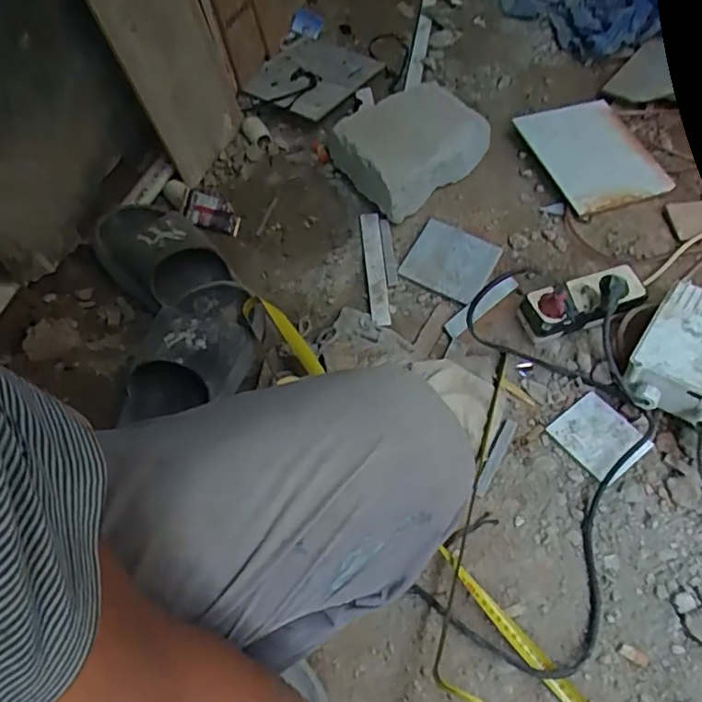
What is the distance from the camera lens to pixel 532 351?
0.732 m

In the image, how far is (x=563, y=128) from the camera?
3.044 ft

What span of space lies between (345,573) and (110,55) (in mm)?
719

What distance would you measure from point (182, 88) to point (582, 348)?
2.184 ft

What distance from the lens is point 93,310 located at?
757mm

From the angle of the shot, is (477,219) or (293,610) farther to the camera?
(477,219)

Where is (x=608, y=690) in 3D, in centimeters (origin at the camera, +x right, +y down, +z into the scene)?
(24.8, 32.8, 55.1)

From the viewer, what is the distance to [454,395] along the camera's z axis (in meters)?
0.667

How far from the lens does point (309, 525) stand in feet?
0.948

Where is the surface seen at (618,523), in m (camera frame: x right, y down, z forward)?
(0.293, 0.189, 0.625)

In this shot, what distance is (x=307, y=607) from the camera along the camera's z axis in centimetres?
31.2

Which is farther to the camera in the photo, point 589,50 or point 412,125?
point 589,50

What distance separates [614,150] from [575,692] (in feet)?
2.503

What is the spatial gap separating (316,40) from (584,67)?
0.489m

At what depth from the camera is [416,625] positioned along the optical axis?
58.2cm

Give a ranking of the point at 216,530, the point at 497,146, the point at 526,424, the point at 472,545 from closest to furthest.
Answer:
the point at 216,530 → the point at 472,545 → the point at 526,424 → the point at 497,146

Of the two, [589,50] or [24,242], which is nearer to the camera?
[24,242]

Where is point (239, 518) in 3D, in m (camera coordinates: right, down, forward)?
(-0.057, 0.086, 0.293)

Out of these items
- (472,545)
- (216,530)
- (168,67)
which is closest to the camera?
(216,530)

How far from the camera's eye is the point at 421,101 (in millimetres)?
869

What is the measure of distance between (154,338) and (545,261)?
0.534 m

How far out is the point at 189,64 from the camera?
0.806m

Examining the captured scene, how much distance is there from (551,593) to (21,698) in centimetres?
53.8
